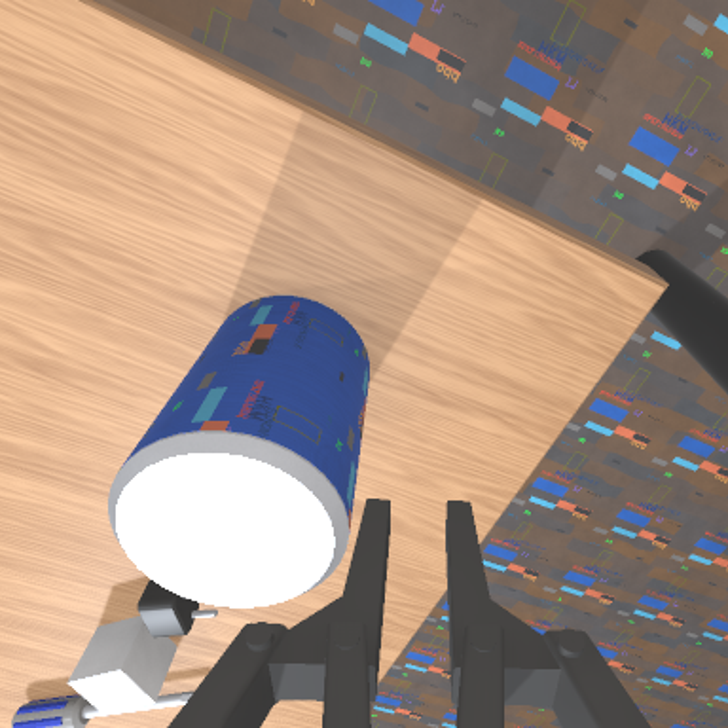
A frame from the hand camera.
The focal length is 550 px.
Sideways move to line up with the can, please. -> 4.7 cm left
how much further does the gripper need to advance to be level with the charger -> 11.2 cm
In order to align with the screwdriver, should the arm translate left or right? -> Left
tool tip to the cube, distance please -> 29.6 cm
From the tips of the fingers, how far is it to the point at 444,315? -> 13.7 cm
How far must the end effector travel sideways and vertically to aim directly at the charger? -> 14.6 cm left and 18.2 cm down
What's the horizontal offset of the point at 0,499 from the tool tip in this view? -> 23.3 cm left
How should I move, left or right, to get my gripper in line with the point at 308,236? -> Left
